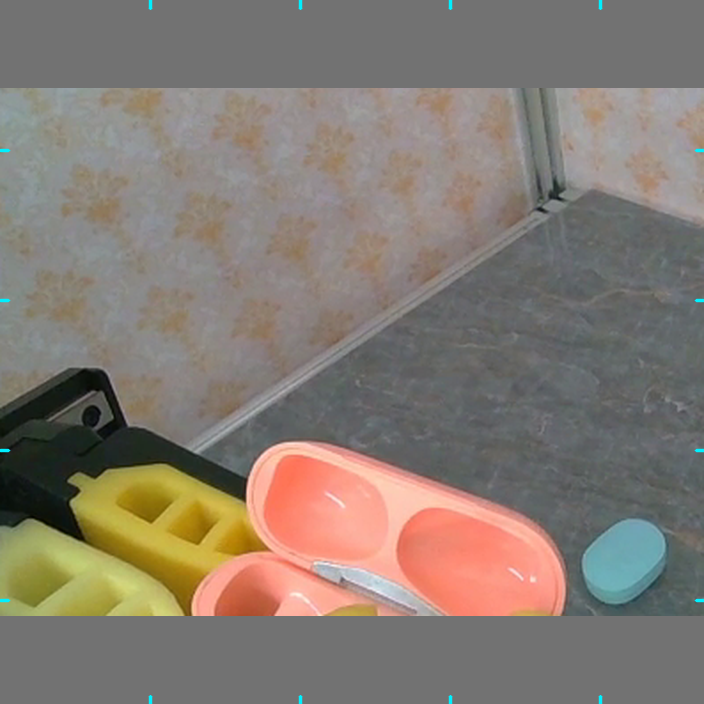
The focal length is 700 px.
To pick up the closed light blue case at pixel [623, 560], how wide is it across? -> I'd put it at 0.044 metres.
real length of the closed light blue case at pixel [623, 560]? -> Best guess, 0.062 metres.
